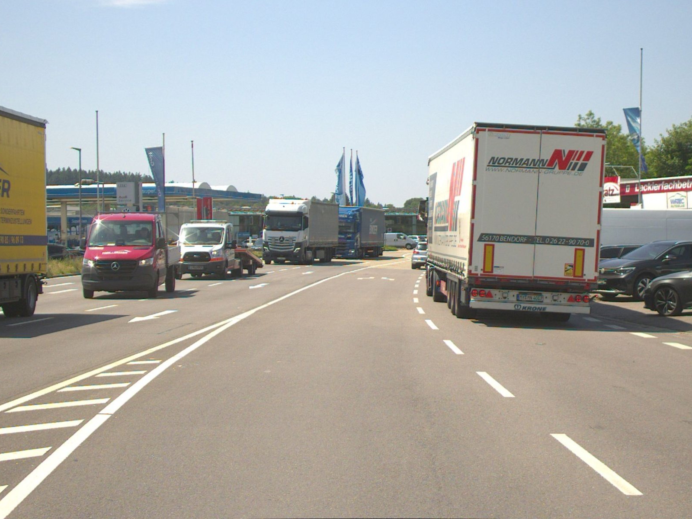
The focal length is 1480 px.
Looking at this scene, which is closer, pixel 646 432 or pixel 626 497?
pixel 626 497

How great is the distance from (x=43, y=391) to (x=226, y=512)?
6.91 meters

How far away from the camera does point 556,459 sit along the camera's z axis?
35.9 ft

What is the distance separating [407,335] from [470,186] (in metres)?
6.74

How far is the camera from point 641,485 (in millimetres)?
9845

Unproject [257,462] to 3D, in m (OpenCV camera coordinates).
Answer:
(-0.63, 1.44, 10.54)

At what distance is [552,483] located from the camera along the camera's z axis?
385 inches

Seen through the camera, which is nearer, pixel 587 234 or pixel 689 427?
pixel 689 427

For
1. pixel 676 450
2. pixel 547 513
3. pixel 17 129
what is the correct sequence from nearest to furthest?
pixel 547 513, pixel 676 450, pixel 17 129

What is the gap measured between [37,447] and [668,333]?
1840cm

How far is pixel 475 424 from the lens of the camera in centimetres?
1300

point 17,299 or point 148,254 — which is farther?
point 148,254

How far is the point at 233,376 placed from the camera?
17.5 m

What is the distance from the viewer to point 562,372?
61.2ft

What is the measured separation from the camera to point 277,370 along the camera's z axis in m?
18.2

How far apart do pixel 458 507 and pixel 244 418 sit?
15.0 feet

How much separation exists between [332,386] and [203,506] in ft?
25.0

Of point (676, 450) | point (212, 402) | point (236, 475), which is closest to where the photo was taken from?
point (236, 475)

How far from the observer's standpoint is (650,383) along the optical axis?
1719cm

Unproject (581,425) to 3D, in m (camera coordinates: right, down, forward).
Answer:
(2.07, 1.45, 13.02)

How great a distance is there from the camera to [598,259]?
2805 cm

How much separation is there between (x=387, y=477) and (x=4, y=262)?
59.7 feet

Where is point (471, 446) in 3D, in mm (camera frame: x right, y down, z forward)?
(983, 1461, 11626)
